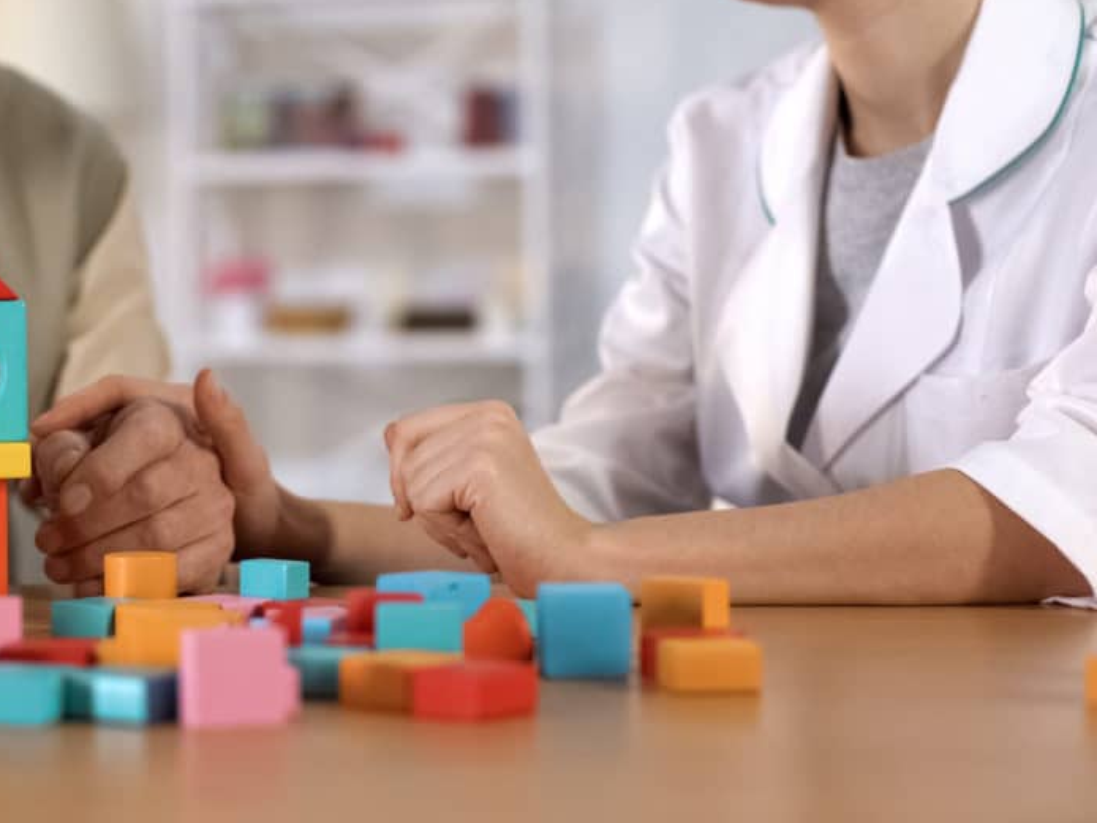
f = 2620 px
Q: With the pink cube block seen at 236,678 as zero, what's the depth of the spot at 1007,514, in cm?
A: 32.8
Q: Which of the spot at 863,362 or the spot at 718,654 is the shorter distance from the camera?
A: spot at 718,654
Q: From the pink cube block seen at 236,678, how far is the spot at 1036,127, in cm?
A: 67.4
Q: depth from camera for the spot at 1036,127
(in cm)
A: 134.7
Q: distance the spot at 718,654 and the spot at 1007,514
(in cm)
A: 32.0
